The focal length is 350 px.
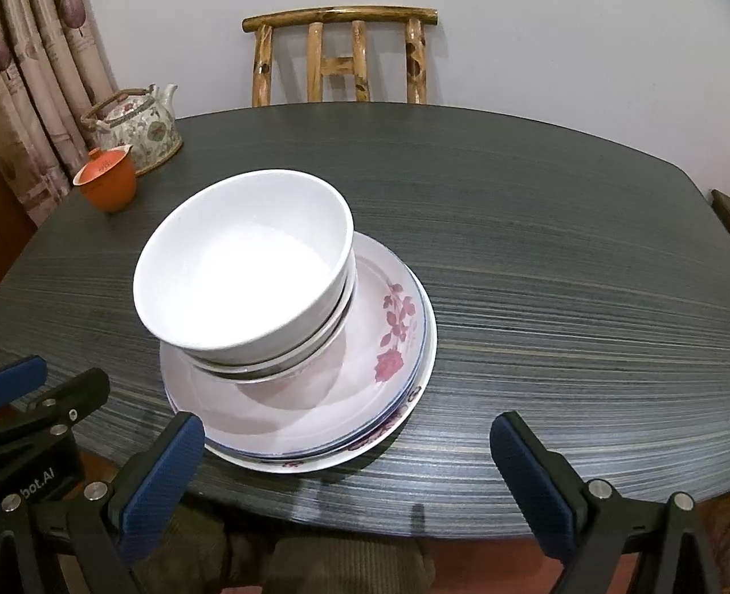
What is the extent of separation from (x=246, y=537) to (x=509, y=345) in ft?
1.055

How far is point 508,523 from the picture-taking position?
0.548 feet

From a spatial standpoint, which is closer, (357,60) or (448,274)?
(448,274)

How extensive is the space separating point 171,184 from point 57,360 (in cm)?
27.3

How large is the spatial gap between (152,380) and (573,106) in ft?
2.754

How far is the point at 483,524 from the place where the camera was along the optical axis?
169 millimetres

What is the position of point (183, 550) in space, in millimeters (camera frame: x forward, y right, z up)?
(233, -167, -234)

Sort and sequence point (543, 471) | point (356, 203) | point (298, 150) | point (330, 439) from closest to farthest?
1. point (543, 471)
2. point (330, 439)
3. point (356, 203)
4. point (298, 150)

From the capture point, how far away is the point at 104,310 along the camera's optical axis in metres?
0.278

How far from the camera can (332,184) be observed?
37.3 centimetres

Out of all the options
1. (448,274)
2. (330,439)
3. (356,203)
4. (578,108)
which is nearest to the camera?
(330,439)

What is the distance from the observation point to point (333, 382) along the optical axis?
20.4cm

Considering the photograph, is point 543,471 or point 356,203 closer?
point 543,471

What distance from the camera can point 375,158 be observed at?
15.98 inches

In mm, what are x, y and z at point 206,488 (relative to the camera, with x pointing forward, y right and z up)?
(184, -100, -121)

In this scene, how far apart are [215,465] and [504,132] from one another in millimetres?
542

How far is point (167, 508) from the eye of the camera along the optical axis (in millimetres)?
67

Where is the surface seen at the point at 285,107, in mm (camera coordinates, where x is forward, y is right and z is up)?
(536, -131, 328)

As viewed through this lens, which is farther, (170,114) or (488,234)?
(170,114)

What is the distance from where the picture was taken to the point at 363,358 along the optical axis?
20.9 centimetres

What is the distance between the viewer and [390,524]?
0.173 m

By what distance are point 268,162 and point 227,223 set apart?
0.824 feet

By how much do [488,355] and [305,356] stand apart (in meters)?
0.140
